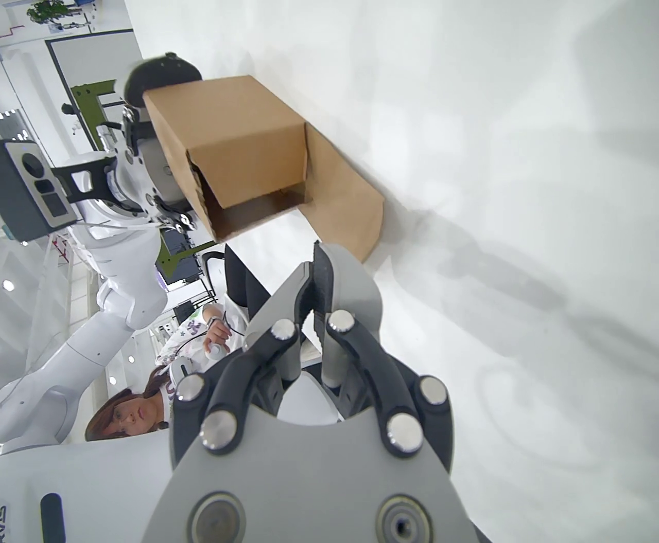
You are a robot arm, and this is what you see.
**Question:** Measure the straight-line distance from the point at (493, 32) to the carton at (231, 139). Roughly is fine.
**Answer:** Around 0.12 m.

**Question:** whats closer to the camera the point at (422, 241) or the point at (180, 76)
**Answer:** Should be the point at (422, 241).

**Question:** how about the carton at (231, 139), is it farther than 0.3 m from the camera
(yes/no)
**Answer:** No.

